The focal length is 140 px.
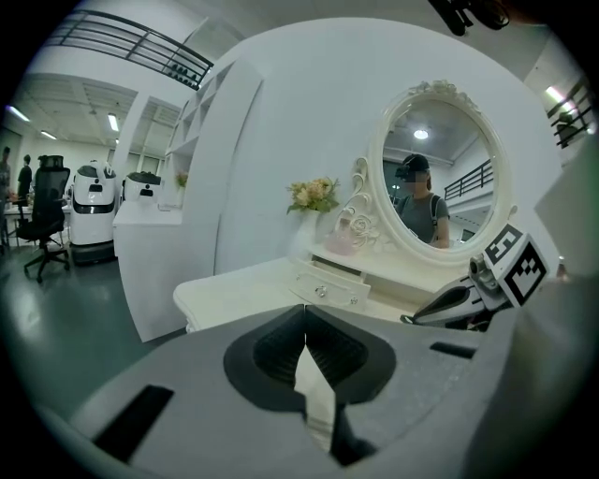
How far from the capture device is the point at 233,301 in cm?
22.9

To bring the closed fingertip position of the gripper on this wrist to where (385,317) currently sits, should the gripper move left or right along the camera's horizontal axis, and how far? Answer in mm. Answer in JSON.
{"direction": "right", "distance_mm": 183}

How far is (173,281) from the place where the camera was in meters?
0.64

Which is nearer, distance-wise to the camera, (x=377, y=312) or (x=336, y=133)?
(x=377, y=312)

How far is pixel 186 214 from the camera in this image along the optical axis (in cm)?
64.3

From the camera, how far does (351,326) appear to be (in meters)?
0.07

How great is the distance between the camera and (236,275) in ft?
1.05

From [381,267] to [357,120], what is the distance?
0.56m

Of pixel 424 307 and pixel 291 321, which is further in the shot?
pixel 424 307

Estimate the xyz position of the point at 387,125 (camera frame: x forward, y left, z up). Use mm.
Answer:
(372, -306, 394)

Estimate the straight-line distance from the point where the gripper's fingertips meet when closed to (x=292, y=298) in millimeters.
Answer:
193

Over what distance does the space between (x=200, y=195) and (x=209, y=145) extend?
0.937 ft

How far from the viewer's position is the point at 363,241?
430 mm

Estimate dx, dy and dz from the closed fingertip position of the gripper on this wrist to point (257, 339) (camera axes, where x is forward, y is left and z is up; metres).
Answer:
(-0.055, 0.027, 0.007)

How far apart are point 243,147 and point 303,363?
39.19 inches

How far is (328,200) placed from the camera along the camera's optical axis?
493mm

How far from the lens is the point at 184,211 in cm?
63.0

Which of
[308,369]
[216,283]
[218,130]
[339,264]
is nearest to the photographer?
[308,369]

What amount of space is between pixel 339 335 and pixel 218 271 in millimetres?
1024

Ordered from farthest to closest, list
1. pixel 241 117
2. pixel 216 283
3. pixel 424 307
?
1. pixel 241 117
2. pixel 216 283
3. pixel 424 307

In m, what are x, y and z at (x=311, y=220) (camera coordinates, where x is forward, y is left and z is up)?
(0.483, -0.035, 0.060)

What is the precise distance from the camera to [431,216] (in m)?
0.35

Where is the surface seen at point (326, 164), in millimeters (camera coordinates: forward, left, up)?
(520, -100, 292)

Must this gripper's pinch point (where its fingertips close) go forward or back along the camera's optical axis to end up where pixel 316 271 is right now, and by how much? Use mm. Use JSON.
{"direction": "forward", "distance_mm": 176}

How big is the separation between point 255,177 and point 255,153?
0.14 m

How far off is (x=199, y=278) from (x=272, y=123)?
1.04 meters

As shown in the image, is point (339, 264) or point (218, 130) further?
point (218, 130)
